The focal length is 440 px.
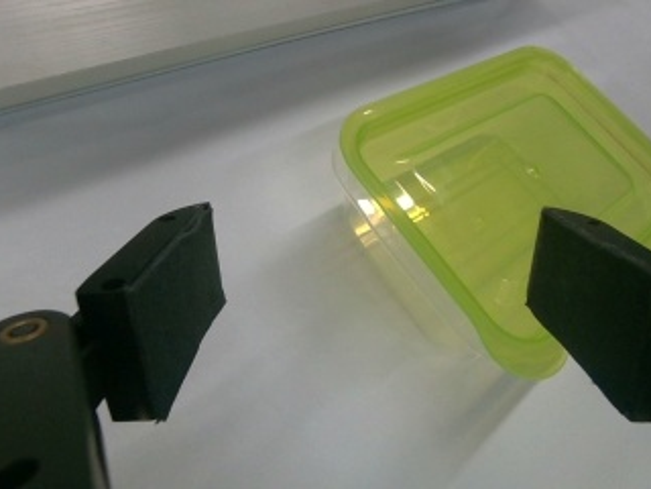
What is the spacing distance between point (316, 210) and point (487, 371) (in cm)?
10.0

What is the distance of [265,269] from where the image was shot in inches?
6.94

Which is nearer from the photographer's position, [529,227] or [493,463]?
[493,463]

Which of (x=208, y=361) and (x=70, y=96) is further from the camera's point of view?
(x=70, y=96)

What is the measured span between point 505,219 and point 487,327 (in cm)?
10.6

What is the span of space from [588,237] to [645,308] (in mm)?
18

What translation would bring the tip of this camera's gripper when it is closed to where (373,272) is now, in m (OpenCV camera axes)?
(0.005, 0.005, 0.077)

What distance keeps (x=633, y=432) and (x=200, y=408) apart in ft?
0.59

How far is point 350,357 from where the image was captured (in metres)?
0.17

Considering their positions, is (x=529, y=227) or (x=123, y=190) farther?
(x=529, y=227)

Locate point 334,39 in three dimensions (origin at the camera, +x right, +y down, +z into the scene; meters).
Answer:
(0.006, -0.121, 0.259)

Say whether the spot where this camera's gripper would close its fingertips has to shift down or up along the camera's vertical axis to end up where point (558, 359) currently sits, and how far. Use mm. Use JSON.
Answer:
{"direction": "down", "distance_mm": 29}

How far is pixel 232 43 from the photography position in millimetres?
224

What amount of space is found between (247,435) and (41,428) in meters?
0.10

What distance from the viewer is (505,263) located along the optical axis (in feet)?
0.69

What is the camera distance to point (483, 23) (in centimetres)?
30.8

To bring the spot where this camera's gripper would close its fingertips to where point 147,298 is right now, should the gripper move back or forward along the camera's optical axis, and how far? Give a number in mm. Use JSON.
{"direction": "back", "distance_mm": 39}

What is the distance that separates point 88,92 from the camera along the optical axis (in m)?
0.20

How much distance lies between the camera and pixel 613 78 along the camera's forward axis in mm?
321

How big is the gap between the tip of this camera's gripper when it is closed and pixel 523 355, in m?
0.06

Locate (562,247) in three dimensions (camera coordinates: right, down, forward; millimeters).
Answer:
(50, 1, 91)

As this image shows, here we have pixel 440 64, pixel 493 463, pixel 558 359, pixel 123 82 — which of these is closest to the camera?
pixel 558 359

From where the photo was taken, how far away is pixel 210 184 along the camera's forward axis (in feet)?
0.62

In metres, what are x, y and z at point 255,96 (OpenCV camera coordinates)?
(-0.035, -0.074, 0.221)

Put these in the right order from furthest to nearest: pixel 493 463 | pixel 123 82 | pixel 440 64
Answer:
pixel 440 64 → pixel 123 82 → pixel 493 463

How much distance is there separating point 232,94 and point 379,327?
13.2 centimetres

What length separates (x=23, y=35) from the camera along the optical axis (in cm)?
18.6
